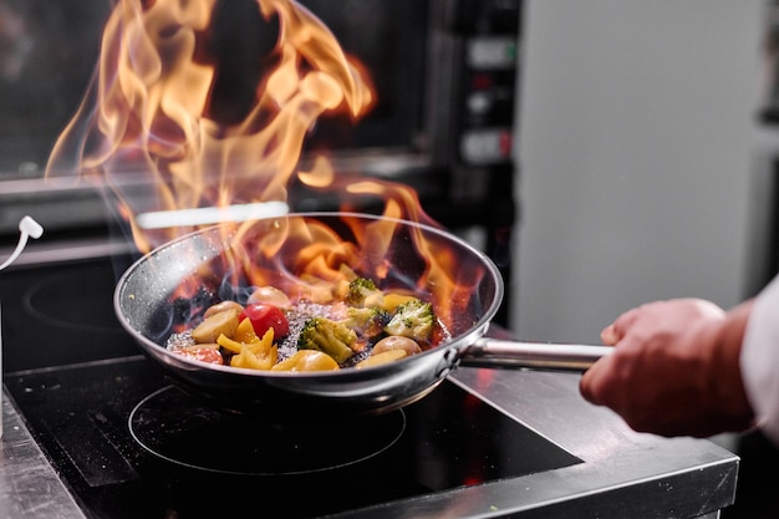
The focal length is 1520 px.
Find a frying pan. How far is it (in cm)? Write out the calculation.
Position in the image: (279, 269)
Edges: (115, 299), (607, 347)
Apparent span = sqrt((607 - 115)^2 + (347 - 299)^2) = 494 px
Actual span: about 39.5 cm
Distance = focal length * actual span / apparent span = 1520 * 39.5 / 494 = 121.5 cm
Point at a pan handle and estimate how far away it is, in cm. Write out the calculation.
Position in the image: (531, 355)
Edges: (463, 354), (610, 352)
Apparent span = sqrt((610 - 463)^2 + (354 - 352)^2) = 147 px
Actual span: about 10.2 cm
Distance = focal length * actual span / apparent span = 1520 * 10.2 / 147 = 105.5 cm
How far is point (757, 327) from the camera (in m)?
0.942
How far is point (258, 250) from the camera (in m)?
1.284
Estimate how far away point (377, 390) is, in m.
1.030
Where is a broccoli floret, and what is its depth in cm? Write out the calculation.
Position in the image: (327, 337)
Edges: (300, 331), (352, 345)
Apparent span = sqrt((352 - 300)^2 + (345 - 331)^2) = 54 px
Actual span: about 4.0 cm
Distance = focal length * actual span / apparent span = 1520 * 4.0 / 54 = 112.6 cm
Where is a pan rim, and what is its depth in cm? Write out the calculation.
Position in the image: (341, 372)
Edges: (117, 313), (502, 294)
Apparent span = sqrt((502 - 117)^2 + (313 - 294)^2) = 385 px
Actual span: about 26.8 cm
Distance = focal length * actual span / apparent span = 1520 * 26.8 / 385 = 105.8 cm
